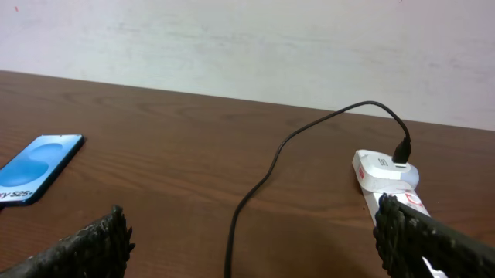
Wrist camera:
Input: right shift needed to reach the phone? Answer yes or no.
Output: no
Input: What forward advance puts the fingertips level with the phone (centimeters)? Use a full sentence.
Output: The gripper's remaining advance to be level with the phone is 22.0 centimeters.
